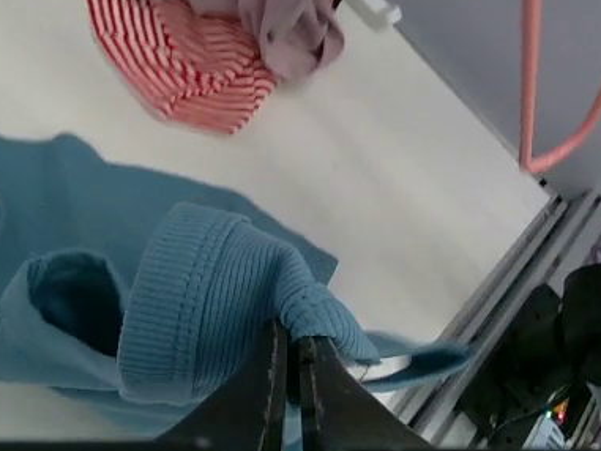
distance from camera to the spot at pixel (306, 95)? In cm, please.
64.3 cm
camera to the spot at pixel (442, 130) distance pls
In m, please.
0.718 m
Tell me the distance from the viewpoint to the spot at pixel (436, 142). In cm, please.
70.1 cm
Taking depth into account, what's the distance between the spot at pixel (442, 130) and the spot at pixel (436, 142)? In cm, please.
2.7 cm
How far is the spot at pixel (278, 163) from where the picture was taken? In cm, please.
58.1 cm
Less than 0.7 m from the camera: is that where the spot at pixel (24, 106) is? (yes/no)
Yes
